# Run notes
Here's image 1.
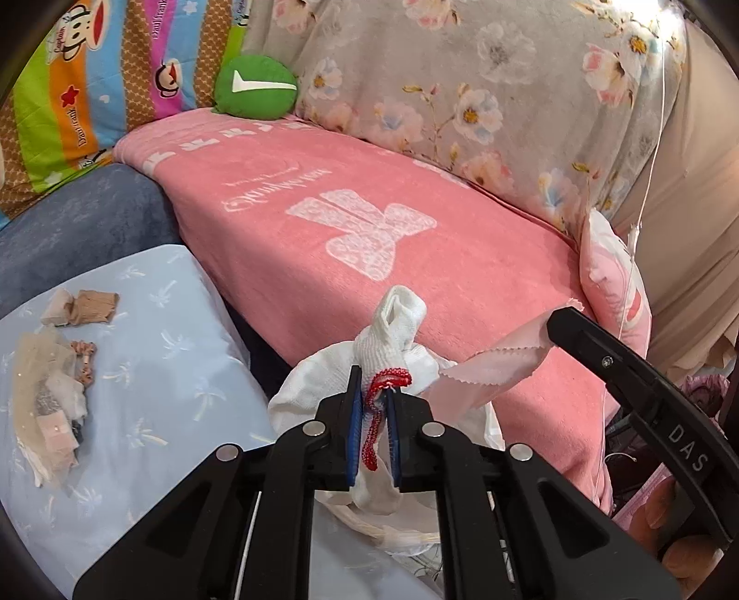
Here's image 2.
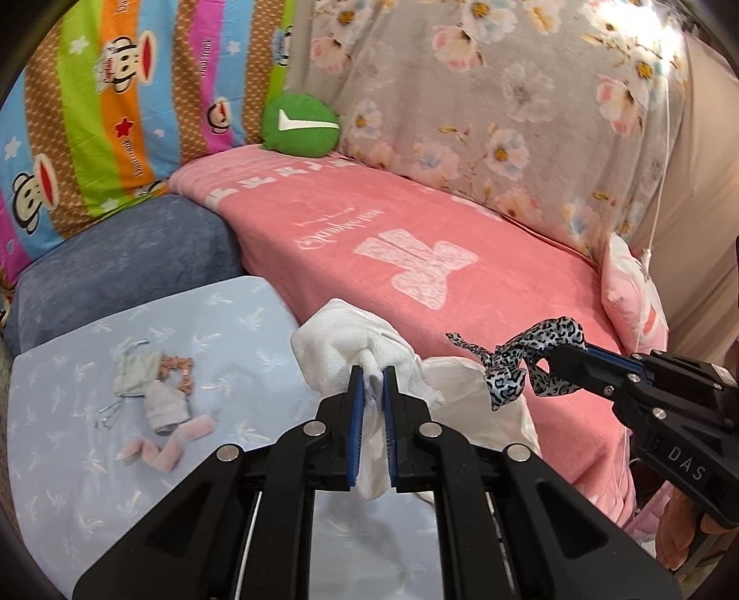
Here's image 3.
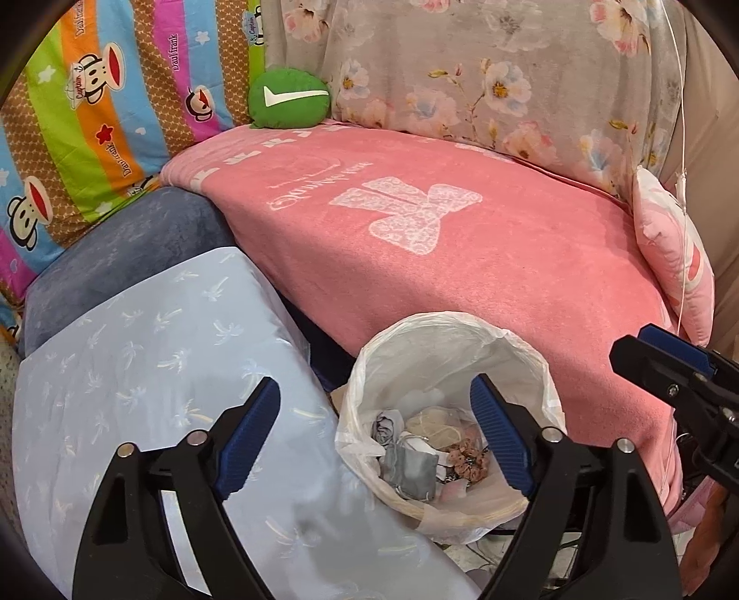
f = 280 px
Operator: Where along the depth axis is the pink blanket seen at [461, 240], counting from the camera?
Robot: Estimated at 428 millimeters.
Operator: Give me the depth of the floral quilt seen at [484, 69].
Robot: 588 millimeters, roughly.
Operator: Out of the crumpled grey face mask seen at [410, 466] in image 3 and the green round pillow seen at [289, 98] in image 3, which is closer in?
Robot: Going with the crumpled grey face mask.
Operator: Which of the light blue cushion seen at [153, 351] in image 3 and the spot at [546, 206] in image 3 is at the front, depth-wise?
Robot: I'd say the light blue cushion seen at [153, 351] in image 3.
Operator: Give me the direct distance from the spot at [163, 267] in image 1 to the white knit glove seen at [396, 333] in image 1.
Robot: The distance is about 416 millimeters.
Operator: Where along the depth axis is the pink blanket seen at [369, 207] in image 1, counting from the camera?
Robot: Roughly 549 millimeters.
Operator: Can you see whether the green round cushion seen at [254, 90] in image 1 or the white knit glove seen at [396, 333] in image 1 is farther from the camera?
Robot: My answer is the green round cushion.
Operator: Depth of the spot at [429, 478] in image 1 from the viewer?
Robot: I'd estimate 65 millimeters.
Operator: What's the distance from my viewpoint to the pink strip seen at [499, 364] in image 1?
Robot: Depth: 132 millimeters.
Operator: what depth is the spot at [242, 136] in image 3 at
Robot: It's roughly 870 millimeters from the lens.
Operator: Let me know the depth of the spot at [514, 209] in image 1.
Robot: Close to 812 millimeters.
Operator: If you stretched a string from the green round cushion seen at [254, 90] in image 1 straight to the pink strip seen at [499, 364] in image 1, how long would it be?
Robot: Roughly 1203 millimeters in a straight line.
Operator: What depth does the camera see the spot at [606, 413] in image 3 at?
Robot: Somewhere near 270 millimeters.
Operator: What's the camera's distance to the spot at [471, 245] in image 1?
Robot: It's about 562 millimeters away.
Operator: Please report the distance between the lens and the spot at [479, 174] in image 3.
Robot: 630 millimeters.
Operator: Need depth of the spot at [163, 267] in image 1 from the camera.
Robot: Maybe 353 millimeters.
